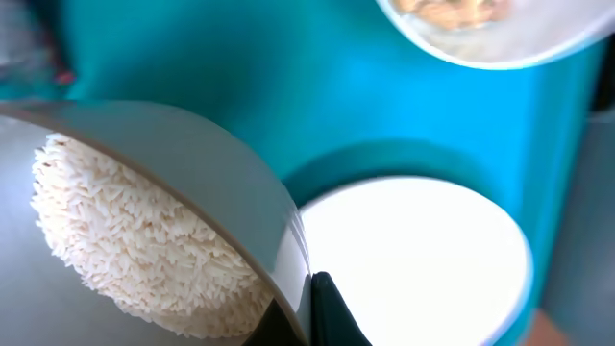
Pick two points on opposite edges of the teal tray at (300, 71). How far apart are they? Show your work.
True size ≈ 29.2 cm
Edge pixels: (77, 76), (562, 198)
Apparent size = √((562 - 77)² + (198 - 76)²) = 500 px
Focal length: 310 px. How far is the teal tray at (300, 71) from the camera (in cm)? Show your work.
Distance from the camera = focal length × true size / apparent size = 310 × 29.2 / 500 = 18.1 cm
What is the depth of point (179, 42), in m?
0.16
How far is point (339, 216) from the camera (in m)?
0.20
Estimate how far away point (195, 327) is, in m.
0.12
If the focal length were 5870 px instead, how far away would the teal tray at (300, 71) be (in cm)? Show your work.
Distance from the camera = focal length × true size / apparent size = 5870 × 29.2 / 500 = 342.8 cm
